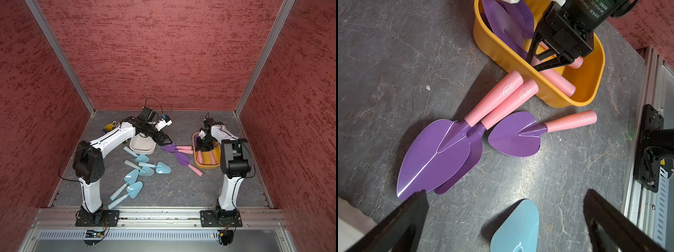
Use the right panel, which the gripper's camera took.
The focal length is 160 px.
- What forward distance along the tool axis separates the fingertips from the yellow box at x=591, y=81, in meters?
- That'd be 0.227 m.
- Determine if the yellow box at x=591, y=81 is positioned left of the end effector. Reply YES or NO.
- NO
